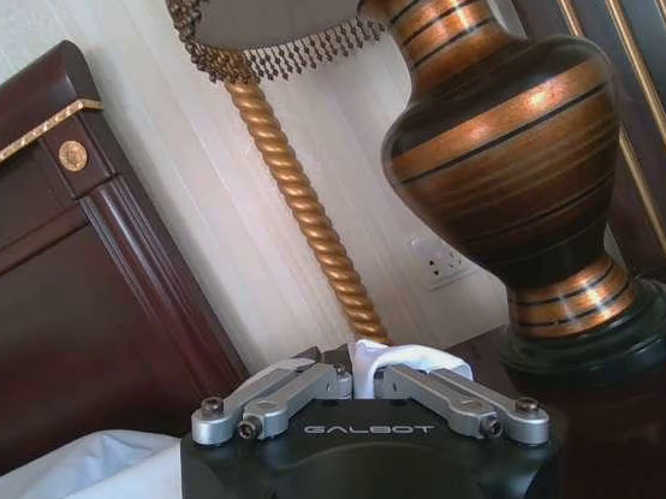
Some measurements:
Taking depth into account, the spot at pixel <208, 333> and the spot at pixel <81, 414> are 27.7 centimeters apart.
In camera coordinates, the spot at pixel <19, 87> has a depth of 67.6 centimeters.
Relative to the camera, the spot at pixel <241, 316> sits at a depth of 83.6 centimeters.
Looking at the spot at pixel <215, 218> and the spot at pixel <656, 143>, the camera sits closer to the spot at pixel <656, 143>.
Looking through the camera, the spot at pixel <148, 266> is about 73.2 centimeters away.
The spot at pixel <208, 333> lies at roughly 77.0 centimeters from the camera.
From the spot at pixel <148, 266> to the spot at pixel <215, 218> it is 13.9 centimeters.
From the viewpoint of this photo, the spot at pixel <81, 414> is 80.6 centimeters away.
